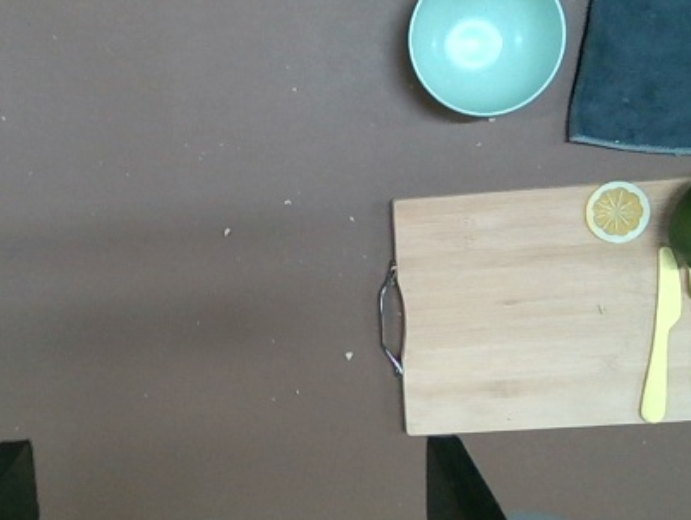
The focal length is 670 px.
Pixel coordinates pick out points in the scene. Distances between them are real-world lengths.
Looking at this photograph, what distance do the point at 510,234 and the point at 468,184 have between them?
0.061m

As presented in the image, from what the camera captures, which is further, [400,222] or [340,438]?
[340,438]

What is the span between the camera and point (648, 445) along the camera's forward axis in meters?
0.708

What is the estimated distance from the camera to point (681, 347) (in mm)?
677

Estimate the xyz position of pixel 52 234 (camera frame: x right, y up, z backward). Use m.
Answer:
(-0.294, 0.025, -0.639)

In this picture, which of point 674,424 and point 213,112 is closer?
point 213,112

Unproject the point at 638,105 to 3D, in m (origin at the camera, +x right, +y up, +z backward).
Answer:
(0.271, 0.145, -0.636)

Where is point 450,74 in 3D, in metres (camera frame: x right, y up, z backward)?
(0.096, 0.171, -0.612)

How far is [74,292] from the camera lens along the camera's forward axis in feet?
2.141

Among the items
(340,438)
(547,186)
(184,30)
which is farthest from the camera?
(340,438)

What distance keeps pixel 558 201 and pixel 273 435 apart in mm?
363

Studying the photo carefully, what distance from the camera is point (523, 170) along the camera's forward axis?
2.126 feet

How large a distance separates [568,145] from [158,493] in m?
0.543

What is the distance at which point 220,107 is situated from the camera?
2.041ft

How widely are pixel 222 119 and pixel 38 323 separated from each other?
28.2cm

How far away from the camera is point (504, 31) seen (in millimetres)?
608

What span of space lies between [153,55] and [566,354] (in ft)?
1.615

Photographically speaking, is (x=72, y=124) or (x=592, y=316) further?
(x=592, y=316)

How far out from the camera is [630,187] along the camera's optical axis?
0.641 meters

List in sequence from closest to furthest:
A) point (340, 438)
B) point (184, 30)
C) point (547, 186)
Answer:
point (184, 30) → point (547, 186) → point (340, 438)

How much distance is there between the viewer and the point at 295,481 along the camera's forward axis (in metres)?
0.703

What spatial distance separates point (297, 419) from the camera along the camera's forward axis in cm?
68.9

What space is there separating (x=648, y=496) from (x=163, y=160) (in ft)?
1.940
